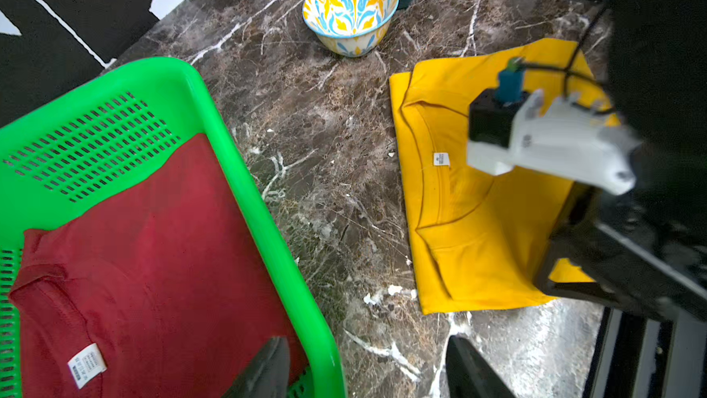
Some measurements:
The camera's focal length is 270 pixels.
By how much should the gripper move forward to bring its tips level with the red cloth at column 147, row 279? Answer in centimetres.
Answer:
13.5 centimetres
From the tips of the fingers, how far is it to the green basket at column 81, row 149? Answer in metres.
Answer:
0.358 metres
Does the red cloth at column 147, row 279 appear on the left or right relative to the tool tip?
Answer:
left
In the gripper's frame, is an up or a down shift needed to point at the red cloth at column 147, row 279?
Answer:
down
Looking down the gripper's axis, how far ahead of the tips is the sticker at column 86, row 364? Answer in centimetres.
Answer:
8.1 centimetres
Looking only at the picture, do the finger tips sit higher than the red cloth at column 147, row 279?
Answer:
no
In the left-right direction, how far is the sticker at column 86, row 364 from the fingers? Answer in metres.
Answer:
0.239 metres to the left
